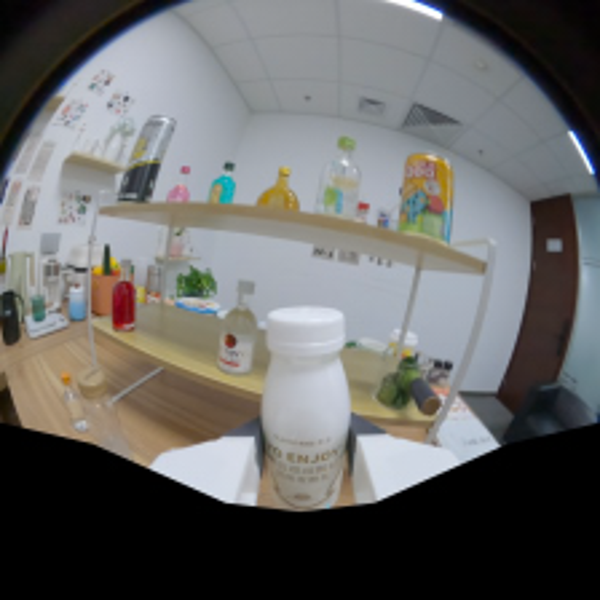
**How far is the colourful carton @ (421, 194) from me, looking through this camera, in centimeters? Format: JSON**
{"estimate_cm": 17.4}

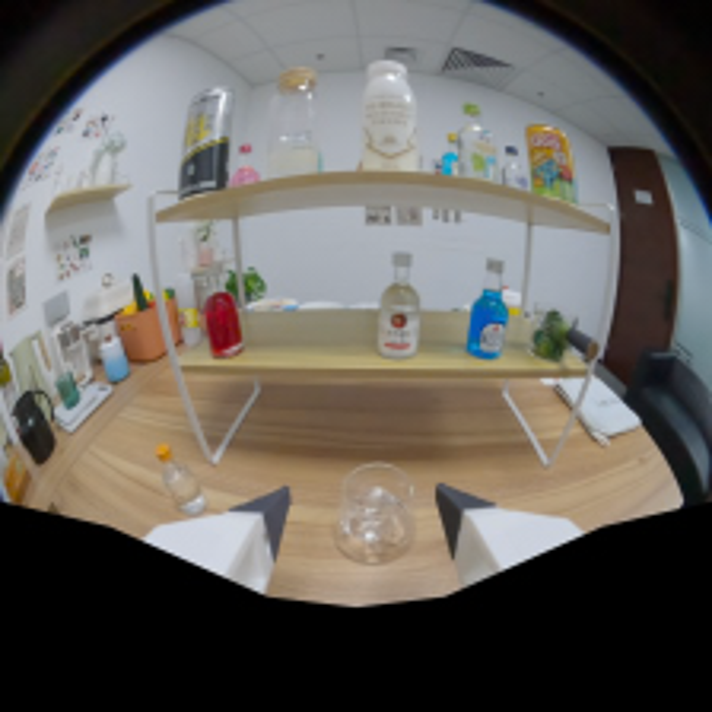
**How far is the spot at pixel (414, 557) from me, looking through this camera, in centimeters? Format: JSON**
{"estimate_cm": 22.1}

